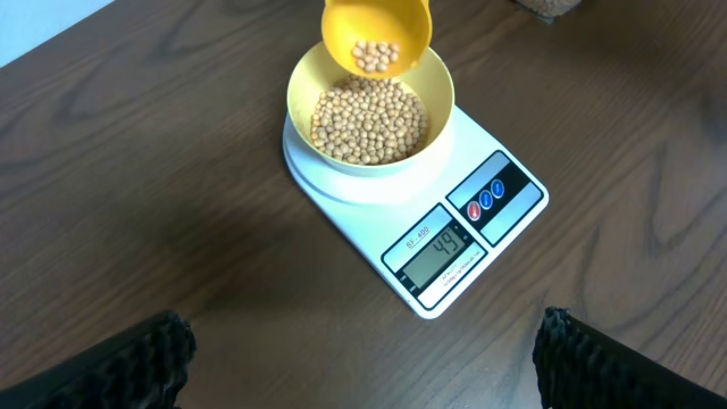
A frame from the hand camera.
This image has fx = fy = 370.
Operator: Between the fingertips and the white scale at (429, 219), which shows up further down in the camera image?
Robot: the fingertips
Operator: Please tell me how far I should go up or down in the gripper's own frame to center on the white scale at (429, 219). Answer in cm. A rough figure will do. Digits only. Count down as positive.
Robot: 7
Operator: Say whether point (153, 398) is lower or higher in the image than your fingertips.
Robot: lower
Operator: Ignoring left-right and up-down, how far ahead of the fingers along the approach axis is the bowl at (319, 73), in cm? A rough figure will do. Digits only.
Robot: 24
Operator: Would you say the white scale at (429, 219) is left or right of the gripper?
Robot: right
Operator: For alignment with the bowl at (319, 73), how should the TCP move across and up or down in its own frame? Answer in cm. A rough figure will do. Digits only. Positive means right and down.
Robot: -4, -4
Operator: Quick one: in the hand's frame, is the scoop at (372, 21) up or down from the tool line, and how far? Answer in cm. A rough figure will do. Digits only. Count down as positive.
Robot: -7
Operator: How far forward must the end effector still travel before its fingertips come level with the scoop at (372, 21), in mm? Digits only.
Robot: 179
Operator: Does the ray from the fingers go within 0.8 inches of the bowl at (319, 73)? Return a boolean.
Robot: false
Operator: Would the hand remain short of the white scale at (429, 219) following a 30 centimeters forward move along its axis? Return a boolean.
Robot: false
